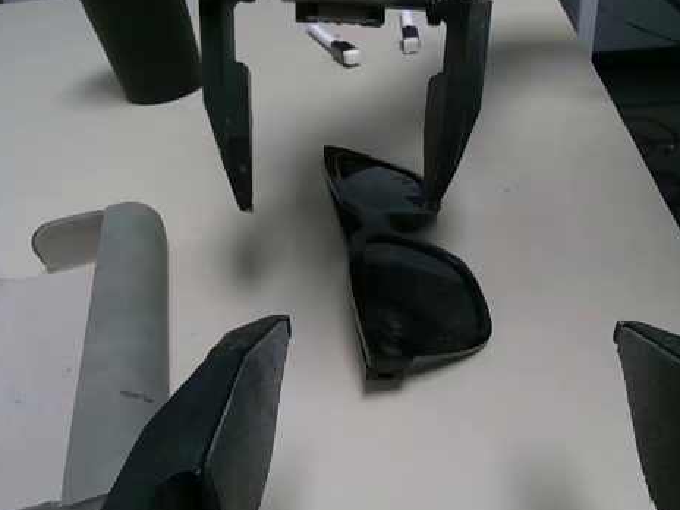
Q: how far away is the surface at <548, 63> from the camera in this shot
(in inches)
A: 15.0 inches.
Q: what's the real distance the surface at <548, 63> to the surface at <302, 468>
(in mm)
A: 323 millimetres.
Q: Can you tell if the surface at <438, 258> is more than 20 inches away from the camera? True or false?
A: False.
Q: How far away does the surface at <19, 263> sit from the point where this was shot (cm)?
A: 29.1 centimetres.
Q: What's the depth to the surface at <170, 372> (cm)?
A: 21.4 centimetres.
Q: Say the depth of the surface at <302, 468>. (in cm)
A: 17.2 centimetres.
